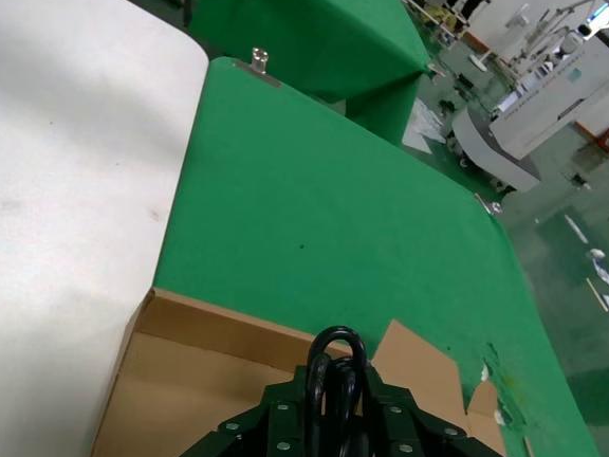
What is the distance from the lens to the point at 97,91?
40.9 centimetres

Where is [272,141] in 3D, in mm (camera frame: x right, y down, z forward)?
(-41, -110, 523)

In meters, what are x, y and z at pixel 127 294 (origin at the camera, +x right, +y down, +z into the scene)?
(-0.129, 0.048, 0.304)

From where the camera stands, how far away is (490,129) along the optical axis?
2947 mm

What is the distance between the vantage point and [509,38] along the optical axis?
18.944 feet

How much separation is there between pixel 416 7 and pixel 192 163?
5.422 m

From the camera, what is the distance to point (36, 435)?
0.748 ft

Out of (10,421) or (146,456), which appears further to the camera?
(146,456)

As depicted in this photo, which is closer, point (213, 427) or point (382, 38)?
point (213, 427)

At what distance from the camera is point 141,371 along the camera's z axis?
276 mm

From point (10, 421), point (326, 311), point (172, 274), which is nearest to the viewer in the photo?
point (10, 421)

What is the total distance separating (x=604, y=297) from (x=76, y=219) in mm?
3656

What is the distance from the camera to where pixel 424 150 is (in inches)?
106.51

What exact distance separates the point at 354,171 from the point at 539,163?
14.437 ft

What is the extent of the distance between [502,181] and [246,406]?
307.3cm

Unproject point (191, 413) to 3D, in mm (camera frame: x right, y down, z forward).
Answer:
(-75, 124, 278)

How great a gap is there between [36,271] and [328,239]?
0.935ft

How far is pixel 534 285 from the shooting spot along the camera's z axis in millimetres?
2532

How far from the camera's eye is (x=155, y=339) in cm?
29.5

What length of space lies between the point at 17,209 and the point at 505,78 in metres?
6.622

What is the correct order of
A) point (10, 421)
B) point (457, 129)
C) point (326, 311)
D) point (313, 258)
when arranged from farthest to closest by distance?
point (457, 129) > point (313, 258) > point (326, 311) > point (10, 421)

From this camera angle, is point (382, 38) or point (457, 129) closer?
point (382, 38)

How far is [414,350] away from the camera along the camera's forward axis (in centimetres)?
37.7
